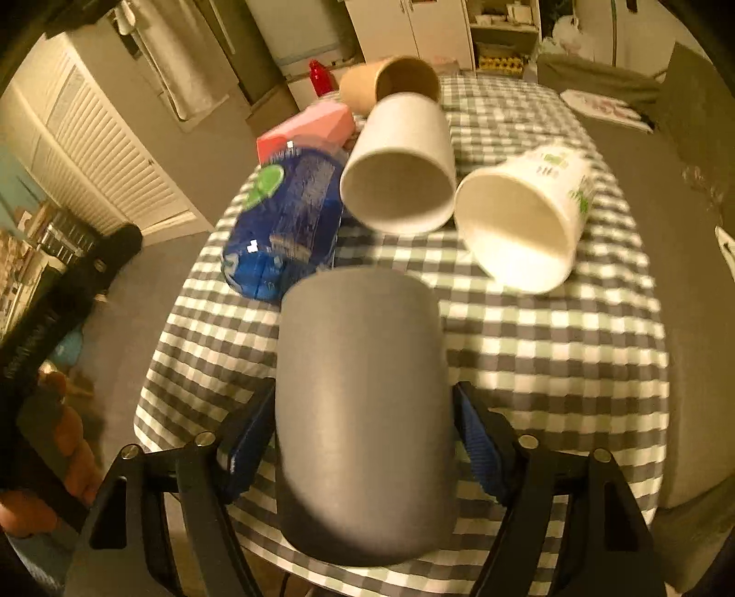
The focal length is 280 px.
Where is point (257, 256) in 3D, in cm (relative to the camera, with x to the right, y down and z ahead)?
(-5.4, -2.6, 13.2)

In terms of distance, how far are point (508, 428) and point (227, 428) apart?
90 mm

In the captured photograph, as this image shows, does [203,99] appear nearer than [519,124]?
No

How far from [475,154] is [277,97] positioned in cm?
190.1

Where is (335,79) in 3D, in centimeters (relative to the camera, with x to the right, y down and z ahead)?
(-21.0, -150.9, 141.2)

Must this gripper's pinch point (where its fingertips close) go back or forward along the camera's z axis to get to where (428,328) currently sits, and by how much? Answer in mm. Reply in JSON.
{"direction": "back", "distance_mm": 26}

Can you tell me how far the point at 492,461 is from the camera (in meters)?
0.068

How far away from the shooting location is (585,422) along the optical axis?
0.104 m

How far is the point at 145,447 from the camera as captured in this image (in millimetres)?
162

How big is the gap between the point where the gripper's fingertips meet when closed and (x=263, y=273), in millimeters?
81

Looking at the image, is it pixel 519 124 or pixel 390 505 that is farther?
pixel 519 124

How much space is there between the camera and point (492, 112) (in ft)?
0.808

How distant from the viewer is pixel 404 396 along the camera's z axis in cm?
8.7

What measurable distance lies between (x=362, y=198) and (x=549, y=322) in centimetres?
13.7

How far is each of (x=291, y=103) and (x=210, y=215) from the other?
3.779 feet

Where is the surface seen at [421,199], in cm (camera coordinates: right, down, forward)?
(3.7, -7.5, 18.3)

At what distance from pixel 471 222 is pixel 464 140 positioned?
0.461 ft

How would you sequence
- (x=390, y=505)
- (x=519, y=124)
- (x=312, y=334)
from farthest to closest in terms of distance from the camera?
(x=519, y=124) > (x=312, y=334) > (x=390, y=505)

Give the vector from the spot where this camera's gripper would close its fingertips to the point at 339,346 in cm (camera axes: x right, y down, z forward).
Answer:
(-1.0, -2.4, -3.7)

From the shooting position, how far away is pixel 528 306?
14.2cm

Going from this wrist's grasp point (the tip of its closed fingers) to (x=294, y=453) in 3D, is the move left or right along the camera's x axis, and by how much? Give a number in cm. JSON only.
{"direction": "left", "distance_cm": 2.5}

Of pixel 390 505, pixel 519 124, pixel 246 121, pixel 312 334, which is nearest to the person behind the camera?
pixel 390 505

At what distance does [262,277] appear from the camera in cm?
14.8

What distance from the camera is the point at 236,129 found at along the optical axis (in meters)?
1.159

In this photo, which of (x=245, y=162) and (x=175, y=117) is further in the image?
(x=245, y=162)

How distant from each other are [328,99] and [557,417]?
497 mm

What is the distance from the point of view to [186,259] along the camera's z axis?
1149mm
